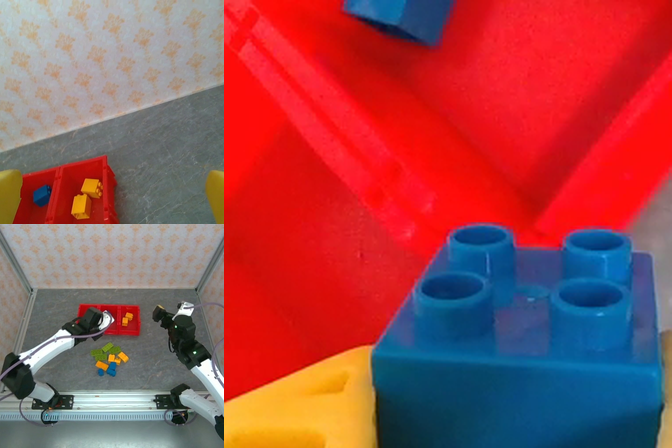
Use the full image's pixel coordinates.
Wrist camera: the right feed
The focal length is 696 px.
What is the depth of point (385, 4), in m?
0.29
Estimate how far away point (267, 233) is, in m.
0.33
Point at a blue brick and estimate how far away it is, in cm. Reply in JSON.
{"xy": [519, 380], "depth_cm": 7.1}
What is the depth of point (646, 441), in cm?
7.1
